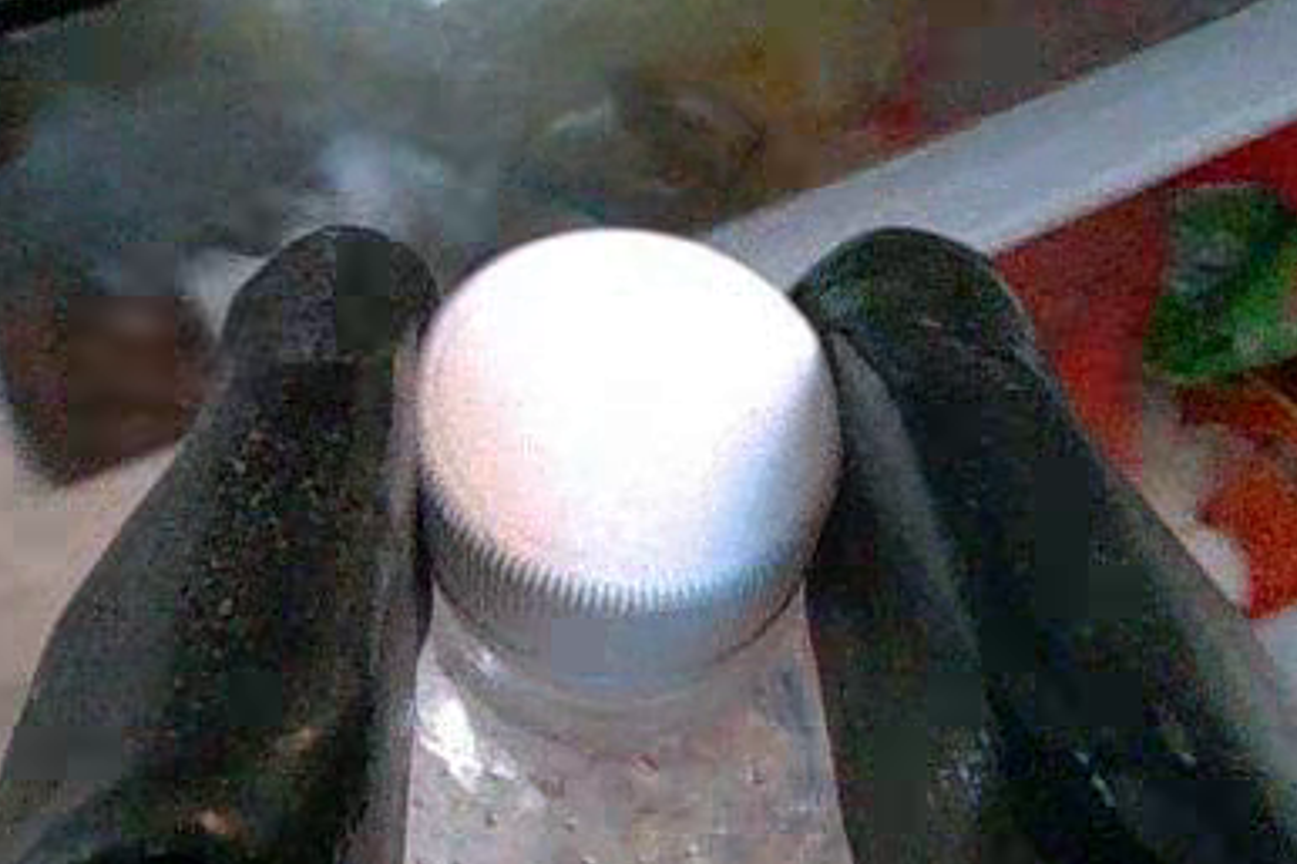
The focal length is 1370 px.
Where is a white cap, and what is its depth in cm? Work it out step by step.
Location: (626, 418)
Opposite edges: (630, 233), (630, 690)
Apparent size = 690 - 233 = 457 px
Physical size ≈ 2.9 cm
Distance from the camera = focal length · physical size / apparent size = 1370 · 2.9 / 457 = 8.7 cm
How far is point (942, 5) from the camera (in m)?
0.460
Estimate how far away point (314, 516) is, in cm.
6.9
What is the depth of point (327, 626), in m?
0.063
